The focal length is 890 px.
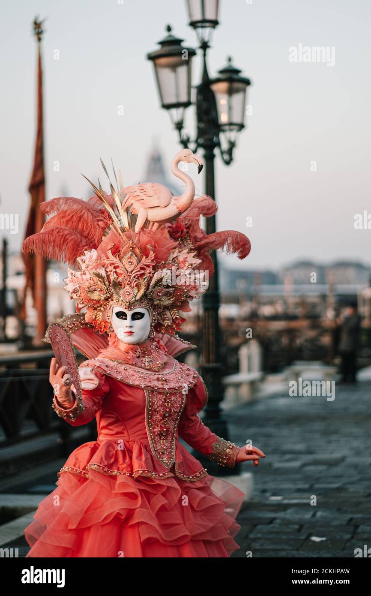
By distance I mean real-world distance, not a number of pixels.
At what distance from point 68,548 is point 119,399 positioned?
0.70m

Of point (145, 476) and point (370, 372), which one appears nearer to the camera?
point (145, 476)

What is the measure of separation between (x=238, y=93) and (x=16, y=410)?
3.91 metres

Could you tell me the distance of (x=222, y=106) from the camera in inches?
350

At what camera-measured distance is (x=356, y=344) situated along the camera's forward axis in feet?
63.9

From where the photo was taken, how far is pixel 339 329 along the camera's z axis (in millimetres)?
23922

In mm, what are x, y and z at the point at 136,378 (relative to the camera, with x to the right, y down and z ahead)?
(-232, 376, 4168)

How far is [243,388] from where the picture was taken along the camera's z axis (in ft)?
56.4

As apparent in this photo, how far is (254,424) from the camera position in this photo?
13.2 meters

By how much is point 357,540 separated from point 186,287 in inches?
112

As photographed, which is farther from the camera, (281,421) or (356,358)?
(356,358)

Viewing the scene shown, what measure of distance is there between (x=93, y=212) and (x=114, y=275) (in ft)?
1.35

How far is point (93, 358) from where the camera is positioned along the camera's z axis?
433 centimetres

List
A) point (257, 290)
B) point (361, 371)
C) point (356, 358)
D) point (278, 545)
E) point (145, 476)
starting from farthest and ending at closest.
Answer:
1. point (257, 290)
2. point (361, 371)
3. point (356, 358)
4. point (278, 545)
5. point (145, 476)

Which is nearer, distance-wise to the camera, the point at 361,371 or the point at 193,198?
the point at 193,198

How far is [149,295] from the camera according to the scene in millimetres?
4273

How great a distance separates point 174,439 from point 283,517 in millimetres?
3098

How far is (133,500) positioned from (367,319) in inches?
1619

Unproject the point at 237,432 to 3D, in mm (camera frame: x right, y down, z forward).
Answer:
(720, 1847, 12211)

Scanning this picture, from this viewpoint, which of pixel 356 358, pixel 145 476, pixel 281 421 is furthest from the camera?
pixel 356 358

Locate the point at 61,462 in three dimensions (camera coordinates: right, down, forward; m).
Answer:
(-1.35, 1.78, 9.66)

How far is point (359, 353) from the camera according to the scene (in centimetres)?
3058

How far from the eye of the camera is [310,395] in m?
16.9
